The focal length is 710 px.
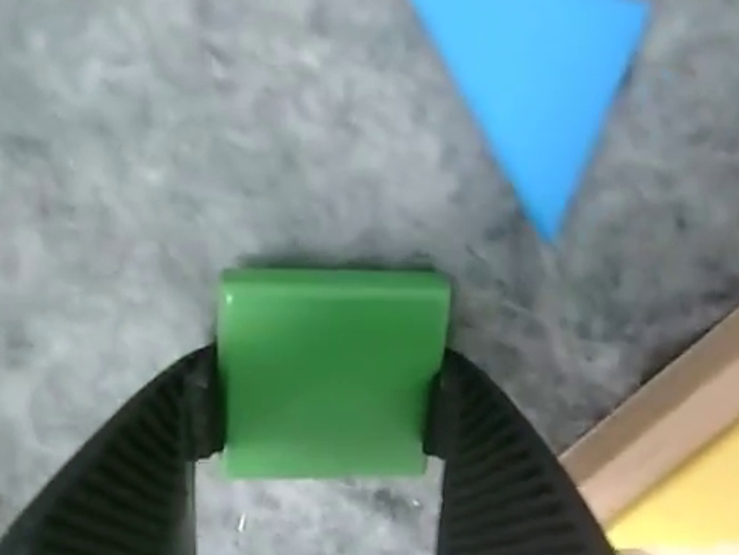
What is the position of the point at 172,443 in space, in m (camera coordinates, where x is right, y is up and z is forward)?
(-0.027, -0.023, 0.099)

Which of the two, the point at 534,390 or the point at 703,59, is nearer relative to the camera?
the point at 703,59

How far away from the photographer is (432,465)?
132mm

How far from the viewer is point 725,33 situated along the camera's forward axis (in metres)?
0.10

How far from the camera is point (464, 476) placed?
97 millimetres

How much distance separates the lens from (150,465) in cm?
9.5

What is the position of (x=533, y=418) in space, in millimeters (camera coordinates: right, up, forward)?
(28, -24, 127)

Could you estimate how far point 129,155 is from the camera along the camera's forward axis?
106mm

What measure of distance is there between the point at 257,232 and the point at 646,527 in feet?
0.27

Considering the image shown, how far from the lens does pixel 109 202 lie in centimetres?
10.9

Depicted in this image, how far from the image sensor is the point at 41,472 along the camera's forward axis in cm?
13.1

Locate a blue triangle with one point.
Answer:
(527,48)

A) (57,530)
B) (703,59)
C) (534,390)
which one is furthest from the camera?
(534,390)

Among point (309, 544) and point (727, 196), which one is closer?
point (727, 196)

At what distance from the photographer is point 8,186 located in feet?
0.35

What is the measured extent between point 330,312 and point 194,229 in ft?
0.08

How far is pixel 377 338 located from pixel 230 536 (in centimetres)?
5.7
